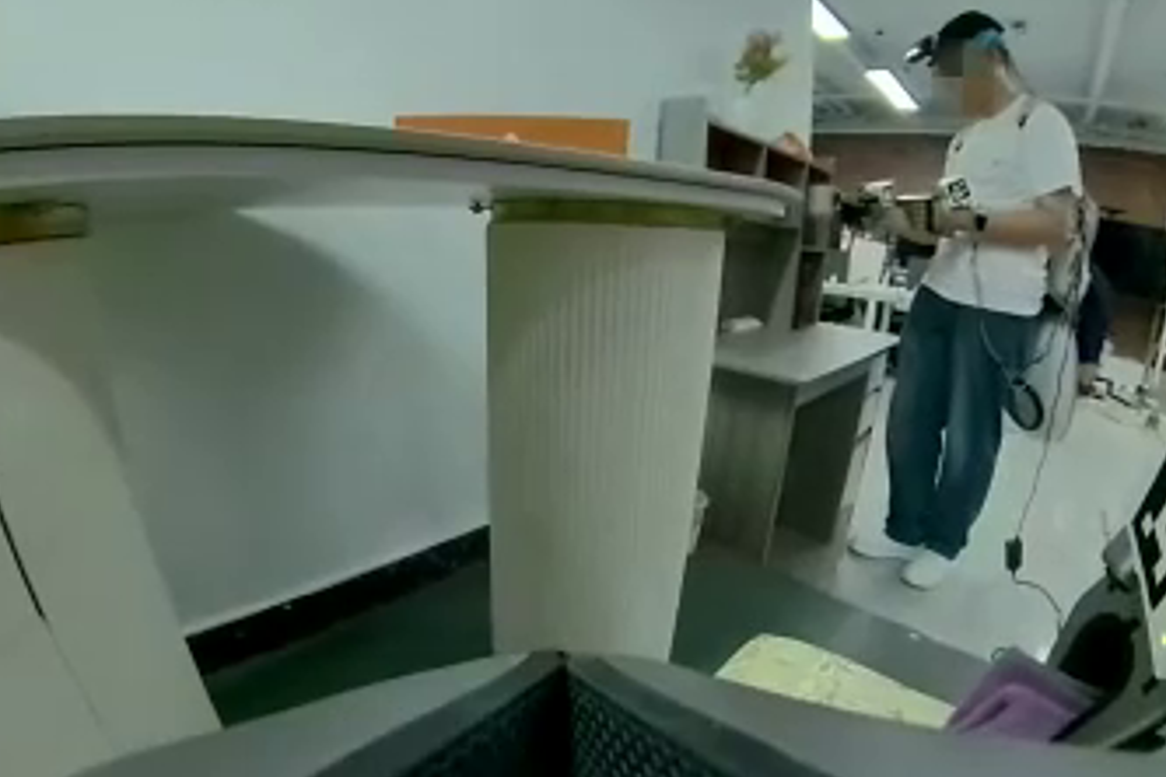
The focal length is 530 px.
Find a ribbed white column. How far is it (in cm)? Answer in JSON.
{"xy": [604, 316], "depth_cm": 52.3}
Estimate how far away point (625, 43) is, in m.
1.06
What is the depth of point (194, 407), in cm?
67.4
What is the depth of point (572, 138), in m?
0.50
